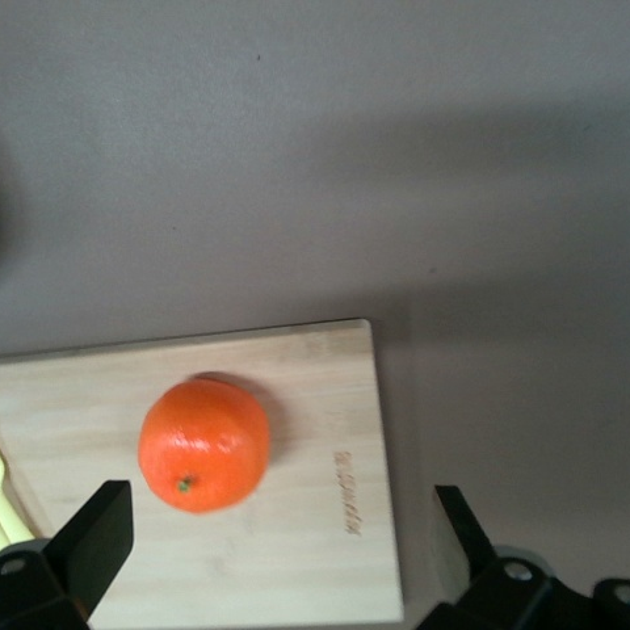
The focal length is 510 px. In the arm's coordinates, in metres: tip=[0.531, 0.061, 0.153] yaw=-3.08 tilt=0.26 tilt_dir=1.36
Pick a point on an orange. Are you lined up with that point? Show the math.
Orange: pixel (206, 444)
Where the gripper would land: (314, 345)
Offset right in the image: about -0.054 m
Offset up in the image: about -0.037 m
Image right, in the arm's axes = (cos(yaw), sin(yaw)) = (cos(-3.08), sin(-3.08)) = (-0.998, -0.062)
Image up, in the arm's axes = (-sin(yaw), cos(yaw)) = (0.062, -0.998)
Move = offset right * image right + offset up * image up = -0.054 * (-0.998, -0.062) + (-0.037) * (0.062, -0.998) = (0.052, 0.040) m
Target = tip + move = (0.531, 0.061) + (0.052, 0.040) = (0.583, 0.101) m
Length of the move = sqrt(0.052^2 + 0.040^2) = 0.066 m
Lined up (within 0.02 m)? 0.066 >= 0.02, so no
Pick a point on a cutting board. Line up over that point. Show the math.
Cutting board: pixel (326, 525)
Where the gripper would land: (314, 345)
Offset right in the image: about 0.006 m
Offset up in the image: about -0.136 m
Image right, in the arm's axes = (cos(yaw), sin(yaw)) = (cos(-3.08), sin(-3.08)) = (-0.998, -0.062)
Image up, in the arm's axes = (-sin(yaw), cos(yaw)) = (0.062, -0.998)
Move = offset right * image right + offset up * image up = 0.006 * (-0.998, -0.062) + (-0.136) * (0.062, -0.998) = (-0.014, 0.135) m
Target = tip + move = (0.531, 0.061) + (-0.014, 0.135) = (0.517, 0.196) m
Length of the move = sqrt((-0.014)^2 + 0.135^2) = 0.136 m
Lined up before the move (within 0.02 m)? 0.136 >= 0.02, so no
